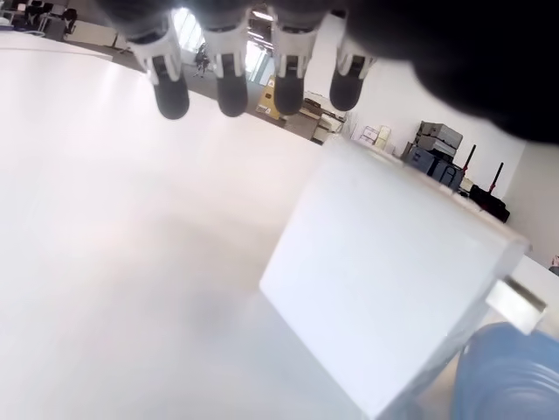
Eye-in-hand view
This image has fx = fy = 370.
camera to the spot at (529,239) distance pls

14.3 ft.

